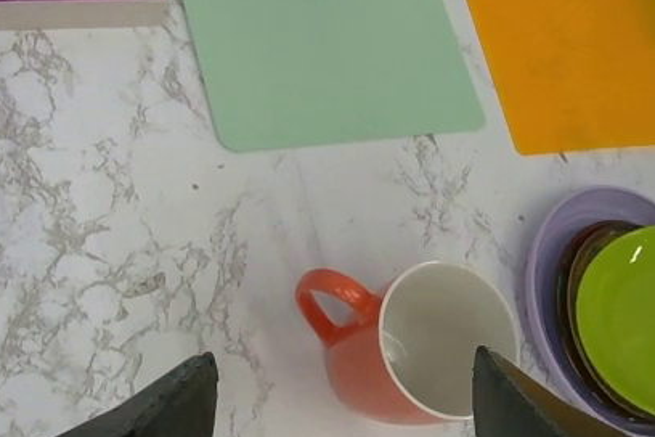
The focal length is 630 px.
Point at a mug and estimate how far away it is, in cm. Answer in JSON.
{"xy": [402, 352], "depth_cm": 40.8}
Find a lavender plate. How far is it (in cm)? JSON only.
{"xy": [594, 204], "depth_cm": 50.0}
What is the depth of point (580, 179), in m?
0.527
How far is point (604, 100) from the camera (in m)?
0.563
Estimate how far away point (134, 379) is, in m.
0.349
